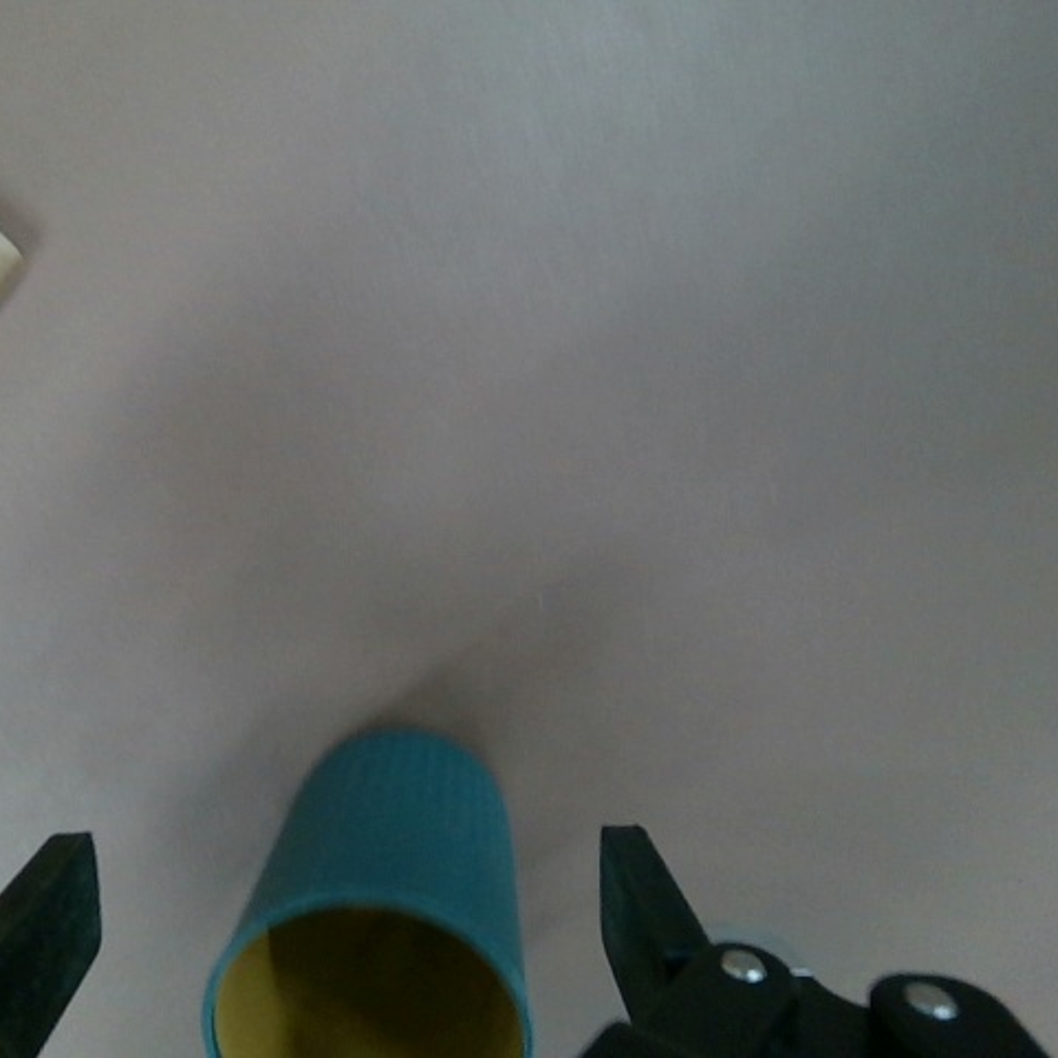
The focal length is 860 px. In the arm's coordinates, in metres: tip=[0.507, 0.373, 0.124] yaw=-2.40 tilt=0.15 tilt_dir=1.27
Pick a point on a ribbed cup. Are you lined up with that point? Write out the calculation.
Ribbed cup: at (384, 847)
Going straight down, the gripper lands at: (417, 641)
Offset right in the picture ~ -0.002 m
Offset up in the picture ~ -0.033 m
Picture right, in the arm's axes = (cos(yaw), sin(yaw)) = (cos(-2.40), sin(-2.40)) = (-0.737, -0.675)
Picture up, in the arm's axes = (-sin(yaw), cos(yaw)) = (0.675, -0.737)
Move = offset right * picture right + offset up * picture up = -0.002 * (-0.737, -0.675) + (-0.033) * (0.675, -0.737) = (-0.021, 0.026) m
New position = tip + move = (0.507, 0.373) + (-0.021, 0.026) = (0.486, 0.399) m
Length of the move = sqrt((-0.021)**2 + 0.026**2) = 0.033 m
Lined up (within 0.02 m)? 0.033 >= 0.02, so no
